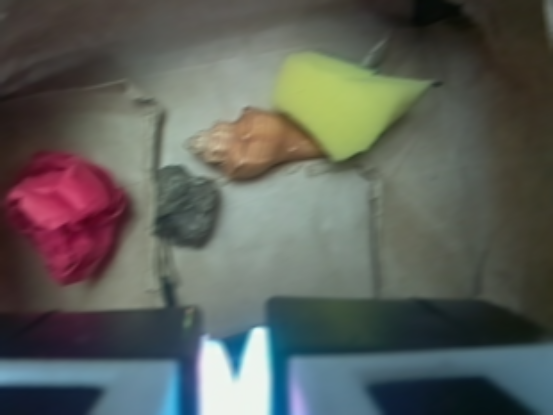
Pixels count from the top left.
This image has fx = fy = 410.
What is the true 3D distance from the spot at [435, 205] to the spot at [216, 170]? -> 0.114m
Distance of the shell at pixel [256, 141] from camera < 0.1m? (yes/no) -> no
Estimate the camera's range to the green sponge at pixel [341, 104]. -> 0.175m
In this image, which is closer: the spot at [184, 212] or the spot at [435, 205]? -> the spot at [184, 212]
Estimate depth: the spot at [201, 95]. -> 0.209m
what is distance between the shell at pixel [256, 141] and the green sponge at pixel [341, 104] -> 0.040m
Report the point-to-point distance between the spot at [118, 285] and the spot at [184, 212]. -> 0.055m
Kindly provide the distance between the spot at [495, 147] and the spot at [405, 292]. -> 0.085m
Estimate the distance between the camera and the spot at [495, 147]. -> 0.212m
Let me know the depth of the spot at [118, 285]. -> 0.198m
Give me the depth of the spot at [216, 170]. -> 0.207m
